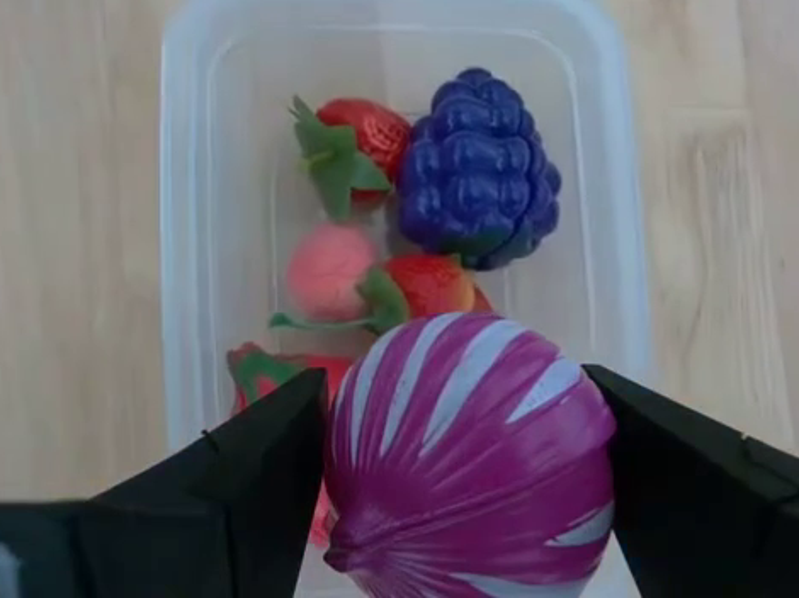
Where would the tupperware seen at (186,189) land, bottom or top, once the image is given a quarter-turn counterclockwise?
1. top
2. bottom

2

Scanning the image left to right, which of the purple striped toy seen at (468,444) or the tupperware seen at (186,189) would the arm reach last?
1. the tupperware
2. the purple striped toy

2

If the camera faces along -z, as in OpenGL, which would have the smaller z coordinate, the purple striped toy seen at (468,444) or the blackberry seen at (476,167)?
1. the purple striped toy
2. the blackberry

2

In a depth visualization where nearer surfaces are drawn brighter, which would appear brighter, the blackberry seen at (476,167) or the purple striped toy seen at (468,444)?
1. the blackberry
2. the purple striped toy

2

